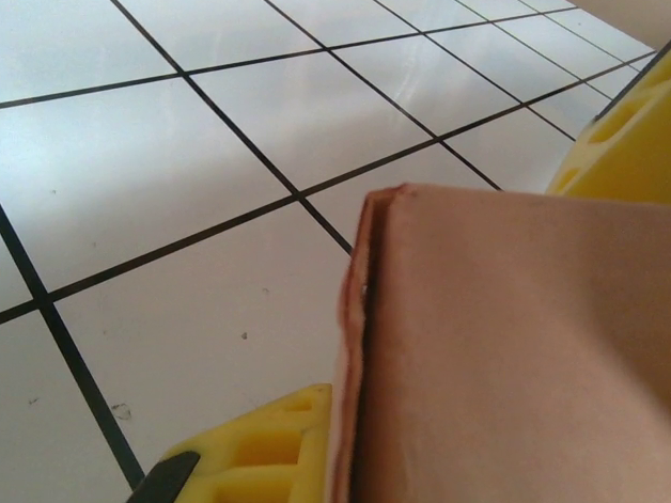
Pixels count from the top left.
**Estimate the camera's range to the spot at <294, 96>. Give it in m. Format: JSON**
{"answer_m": 0.230}

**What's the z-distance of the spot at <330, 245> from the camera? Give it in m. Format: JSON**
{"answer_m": 0.170}

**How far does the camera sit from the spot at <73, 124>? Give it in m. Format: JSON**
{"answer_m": 0.177}

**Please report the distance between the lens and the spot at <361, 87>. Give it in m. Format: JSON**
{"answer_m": 0.254}

